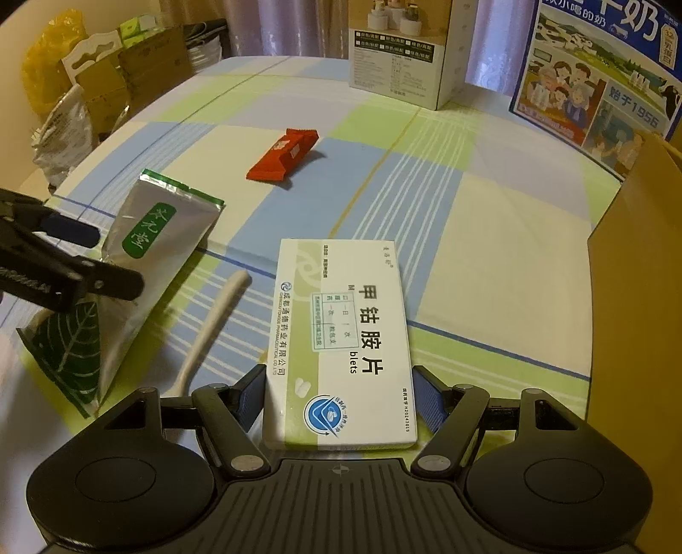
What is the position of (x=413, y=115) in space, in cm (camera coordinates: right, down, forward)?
(8.7, -21.6, 33.3)

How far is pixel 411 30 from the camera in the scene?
0.267 meters

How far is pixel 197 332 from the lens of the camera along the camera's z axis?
7.56 inches

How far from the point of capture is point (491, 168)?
0.278 m

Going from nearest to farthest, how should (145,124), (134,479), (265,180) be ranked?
(134,479), (265,180), (145,124)

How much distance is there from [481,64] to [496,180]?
1.102 meters

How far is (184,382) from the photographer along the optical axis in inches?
6.80

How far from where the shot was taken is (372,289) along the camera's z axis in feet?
0.512

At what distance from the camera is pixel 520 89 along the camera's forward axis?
1.051 feet

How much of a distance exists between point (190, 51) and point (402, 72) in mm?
1170

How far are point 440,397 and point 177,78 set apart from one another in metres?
1.384

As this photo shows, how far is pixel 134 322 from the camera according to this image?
173mm

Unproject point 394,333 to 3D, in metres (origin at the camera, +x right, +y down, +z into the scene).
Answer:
(0.024, 0.017, 0.143)

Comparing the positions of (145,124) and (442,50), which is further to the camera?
(145,124)

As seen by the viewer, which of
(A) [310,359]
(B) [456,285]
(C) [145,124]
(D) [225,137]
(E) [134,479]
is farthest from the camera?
(C) [145,124]

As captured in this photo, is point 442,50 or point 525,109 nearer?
point 442,50

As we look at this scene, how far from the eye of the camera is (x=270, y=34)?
105.0 centimetres

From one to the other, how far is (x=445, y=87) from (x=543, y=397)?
15.47 inches

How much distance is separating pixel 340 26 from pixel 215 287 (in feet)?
4.299

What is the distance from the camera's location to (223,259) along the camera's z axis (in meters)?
0.222

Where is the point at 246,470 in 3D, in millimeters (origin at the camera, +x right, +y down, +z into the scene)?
(-19, 35, 55)

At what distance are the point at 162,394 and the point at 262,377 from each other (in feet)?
0.303

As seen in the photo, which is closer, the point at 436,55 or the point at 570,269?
the point at 570,269
